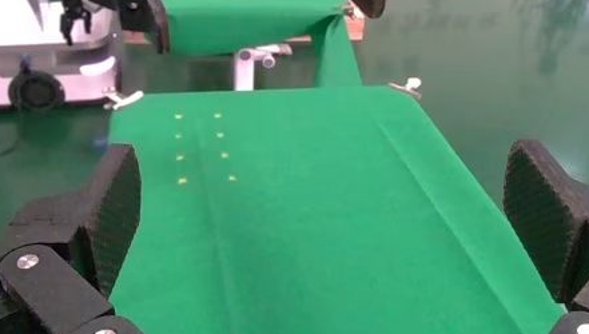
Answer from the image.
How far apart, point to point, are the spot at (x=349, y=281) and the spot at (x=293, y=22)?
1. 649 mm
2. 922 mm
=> 2
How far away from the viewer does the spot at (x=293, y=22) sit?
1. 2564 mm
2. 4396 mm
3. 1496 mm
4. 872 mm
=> 3
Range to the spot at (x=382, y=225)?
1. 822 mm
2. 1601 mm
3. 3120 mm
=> 1
